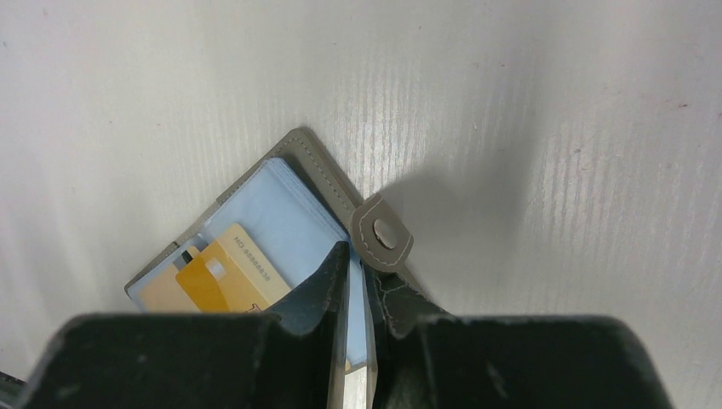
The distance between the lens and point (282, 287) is 17 centimetres.
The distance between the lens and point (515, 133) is 12 centimetres.
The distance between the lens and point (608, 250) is 12 centimetres.
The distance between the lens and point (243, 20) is 15 centimetres.
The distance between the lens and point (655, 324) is 12 centimetres.
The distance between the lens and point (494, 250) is 14 centimetres.
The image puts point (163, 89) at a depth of 17 centimetres.
